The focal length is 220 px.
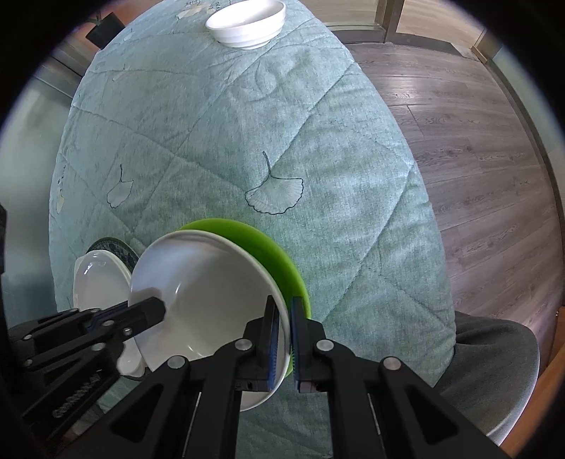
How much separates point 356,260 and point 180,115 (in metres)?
0.227

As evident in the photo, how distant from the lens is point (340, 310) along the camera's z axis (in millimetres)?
157

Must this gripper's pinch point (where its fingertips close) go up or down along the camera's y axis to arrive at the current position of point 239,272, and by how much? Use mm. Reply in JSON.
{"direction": "up", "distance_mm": 19}

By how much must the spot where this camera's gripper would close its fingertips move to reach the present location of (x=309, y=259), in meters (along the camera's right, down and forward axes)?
(0.017, -0.023, 0.033)

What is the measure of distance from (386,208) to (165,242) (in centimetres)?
15.5

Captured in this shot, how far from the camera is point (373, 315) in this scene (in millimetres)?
152

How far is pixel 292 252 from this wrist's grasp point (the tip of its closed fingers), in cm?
4.5

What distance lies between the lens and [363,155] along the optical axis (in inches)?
6.23

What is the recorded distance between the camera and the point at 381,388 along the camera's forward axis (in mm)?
55

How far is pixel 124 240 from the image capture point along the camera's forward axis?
0.188m

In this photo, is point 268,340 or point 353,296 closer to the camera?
point 268,340

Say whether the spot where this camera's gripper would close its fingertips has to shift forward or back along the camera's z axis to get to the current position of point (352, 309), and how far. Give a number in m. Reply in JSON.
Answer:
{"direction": "forward", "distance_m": 0.026}

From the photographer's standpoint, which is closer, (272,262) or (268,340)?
(268,340)

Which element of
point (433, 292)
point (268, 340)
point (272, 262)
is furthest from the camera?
point (433, 292)

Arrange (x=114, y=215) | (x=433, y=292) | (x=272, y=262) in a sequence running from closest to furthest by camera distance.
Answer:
(x=272, y=262), (x=433, y=292), (x=114, y=215)

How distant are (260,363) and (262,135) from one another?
0.560 ft

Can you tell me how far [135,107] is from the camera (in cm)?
19.6

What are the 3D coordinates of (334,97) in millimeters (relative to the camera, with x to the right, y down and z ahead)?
(45, -132, 162)

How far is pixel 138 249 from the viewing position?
184mm

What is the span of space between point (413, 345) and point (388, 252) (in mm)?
84

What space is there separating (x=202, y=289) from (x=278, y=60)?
9.19 inches

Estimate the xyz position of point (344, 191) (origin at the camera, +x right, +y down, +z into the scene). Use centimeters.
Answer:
(4.5, -3.9, 16.0)

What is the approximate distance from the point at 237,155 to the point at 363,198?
11.2 centimetres

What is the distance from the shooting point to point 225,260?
0.395 feet

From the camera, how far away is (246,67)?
0.175 meters

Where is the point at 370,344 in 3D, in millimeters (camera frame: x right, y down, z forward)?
(69, 83, 150)
